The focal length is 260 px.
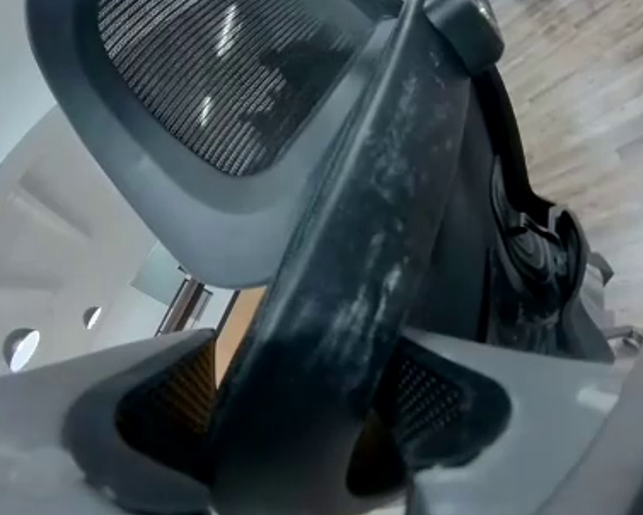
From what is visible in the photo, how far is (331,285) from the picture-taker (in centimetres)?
9.3

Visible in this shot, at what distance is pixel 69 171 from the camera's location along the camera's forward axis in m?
2.82

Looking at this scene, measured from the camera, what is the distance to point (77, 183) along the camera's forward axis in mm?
3155

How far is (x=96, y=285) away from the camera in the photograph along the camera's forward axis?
477.5 cm

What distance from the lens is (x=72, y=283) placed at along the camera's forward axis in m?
4.23

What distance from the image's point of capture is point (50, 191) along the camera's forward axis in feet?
8.83

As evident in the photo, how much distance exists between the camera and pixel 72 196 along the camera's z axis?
10.577 ft

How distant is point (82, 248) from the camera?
4.17 m
